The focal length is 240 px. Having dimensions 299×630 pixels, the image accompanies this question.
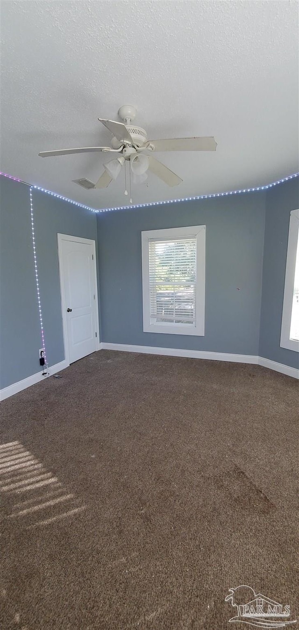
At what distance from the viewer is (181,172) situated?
2762 millimetres

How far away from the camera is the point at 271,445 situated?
2.04 metres

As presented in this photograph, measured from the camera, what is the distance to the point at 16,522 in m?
1.43

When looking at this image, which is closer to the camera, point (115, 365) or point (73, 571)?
point (73, 571)

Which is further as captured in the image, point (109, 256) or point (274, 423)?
point (109, 256)

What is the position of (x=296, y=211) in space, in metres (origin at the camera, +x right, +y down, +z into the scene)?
(1.81, -1.27, 2.99)

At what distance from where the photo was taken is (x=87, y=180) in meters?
2.85

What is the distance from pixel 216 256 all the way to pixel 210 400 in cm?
216

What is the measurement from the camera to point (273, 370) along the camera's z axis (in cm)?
353

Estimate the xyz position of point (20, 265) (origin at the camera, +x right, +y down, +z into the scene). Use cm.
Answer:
(-161, -62, 304)

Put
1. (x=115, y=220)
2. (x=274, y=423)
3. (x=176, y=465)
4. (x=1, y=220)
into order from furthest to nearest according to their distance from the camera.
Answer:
(x=115, y=220)
(x=1, y=220)
(x=274, y=423)
(x=176, y=465)

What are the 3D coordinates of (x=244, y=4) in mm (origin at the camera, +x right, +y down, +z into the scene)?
(425, -1388, 1088)

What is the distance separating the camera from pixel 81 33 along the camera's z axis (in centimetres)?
120

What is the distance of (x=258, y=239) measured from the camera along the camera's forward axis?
140 inches

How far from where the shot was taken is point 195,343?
4129 millimetres

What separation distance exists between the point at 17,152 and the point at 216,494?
3209mm

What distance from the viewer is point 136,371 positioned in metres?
3.62

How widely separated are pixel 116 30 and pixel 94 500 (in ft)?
8.57

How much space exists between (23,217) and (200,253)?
8.25 feet

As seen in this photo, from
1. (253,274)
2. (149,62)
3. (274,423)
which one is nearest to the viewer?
(149,62)

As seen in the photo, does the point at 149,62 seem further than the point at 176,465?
No

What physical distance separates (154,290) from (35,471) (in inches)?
119

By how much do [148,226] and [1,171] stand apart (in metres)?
2.15
